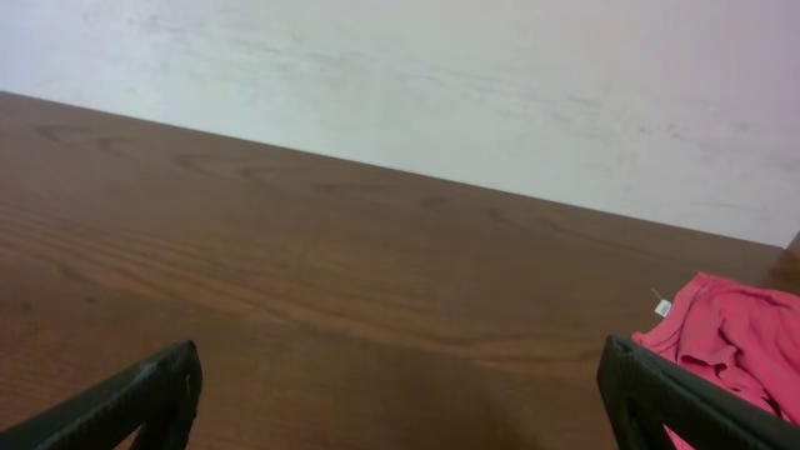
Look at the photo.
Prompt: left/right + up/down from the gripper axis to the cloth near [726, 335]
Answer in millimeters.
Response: The gripper should go 307 millimetres to the right and 180 millimetres down.

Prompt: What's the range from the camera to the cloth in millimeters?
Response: The cloth sits about 375 millimetres away.

